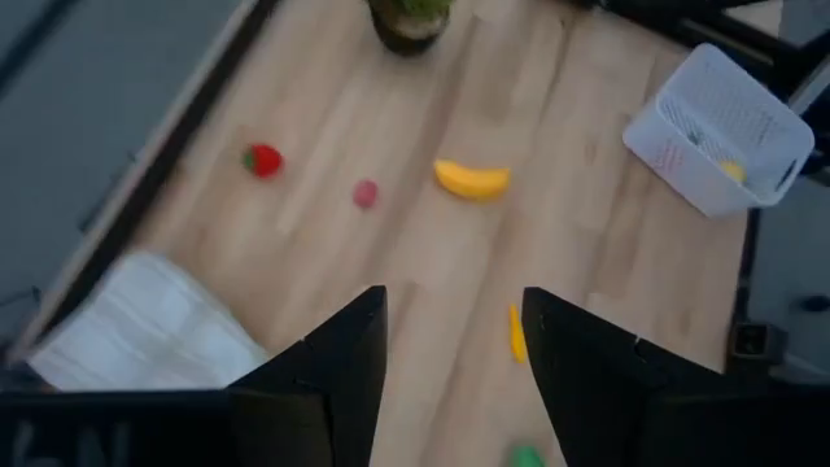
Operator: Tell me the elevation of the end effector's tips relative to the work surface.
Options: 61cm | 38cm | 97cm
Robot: 38cm
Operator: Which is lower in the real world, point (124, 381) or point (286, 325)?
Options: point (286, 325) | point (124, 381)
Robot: point (286, 325)
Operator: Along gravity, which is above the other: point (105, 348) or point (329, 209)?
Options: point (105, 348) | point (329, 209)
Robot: point (105, 348)
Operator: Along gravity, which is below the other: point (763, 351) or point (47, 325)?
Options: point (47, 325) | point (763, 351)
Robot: point (47, 325)
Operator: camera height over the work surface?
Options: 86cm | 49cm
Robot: 49cm
